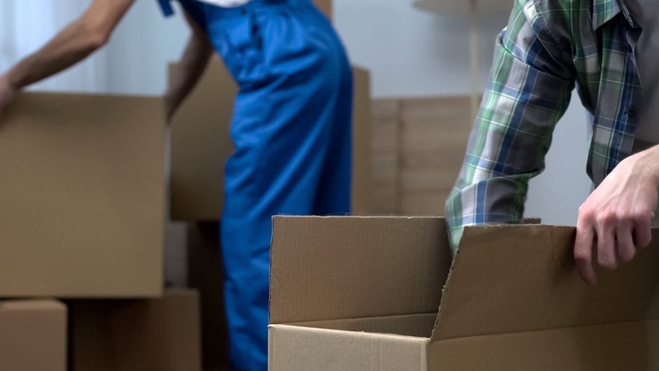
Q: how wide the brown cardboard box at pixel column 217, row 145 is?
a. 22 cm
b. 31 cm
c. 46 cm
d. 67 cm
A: c
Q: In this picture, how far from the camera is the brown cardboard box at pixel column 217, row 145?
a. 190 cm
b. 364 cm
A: b
